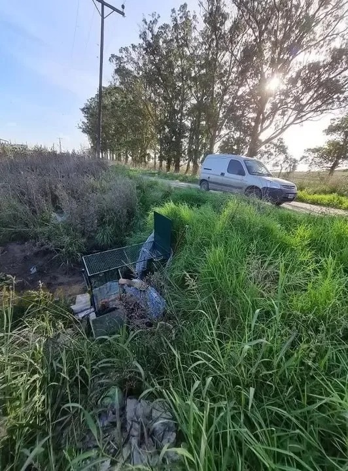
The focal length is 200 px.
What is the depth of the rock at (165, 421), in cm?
109.4
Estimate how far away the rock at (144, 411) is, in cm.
119.9
